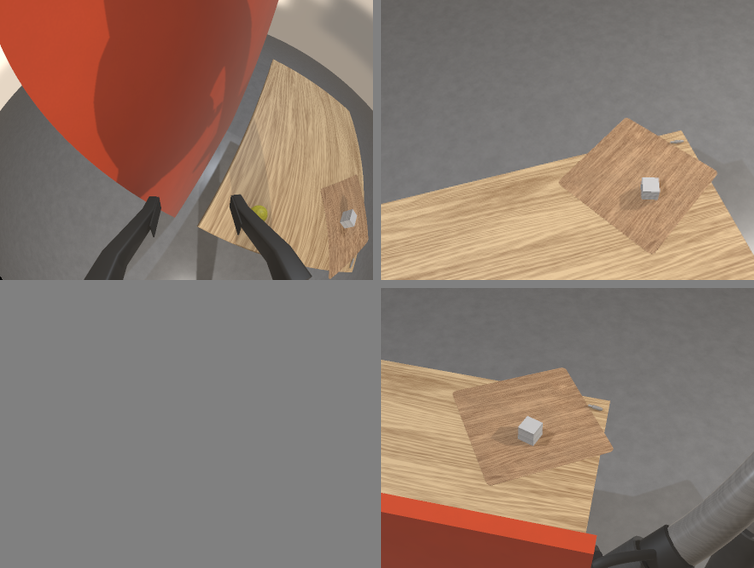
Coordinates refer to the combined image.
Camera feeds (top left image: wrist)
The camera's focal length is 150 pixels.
**Question:** Let me know whether the ball at 260,212 is farther from the camera than 0.5 m.
**Answer:** No.

**Question:** Kindly provide the distance between the block at 345,216 and the ball at 260,212. Measure in meters.
**Answer:** Going straight from the block at 345,216 to the ball at 260,212 covers 0.337 m.

**Question:** Report the depth value at the block at 345,216. Measure in meters.
**Answer:** The distance between the lens and the block at 345,216 is 0.211 m.

**Question:** From point 306,119, how far is point 146,167? Measure in meters.
**Answer:** The straight-line distance between point 306,119 and point 146,167 is 0.555 m.

**Question:** How big is the depth gap between point 306,119 and point 337,177? Measure in meters.
**Answer:** The depth gap between point 337,177 and the farther point 306,119 is 0.119 m.

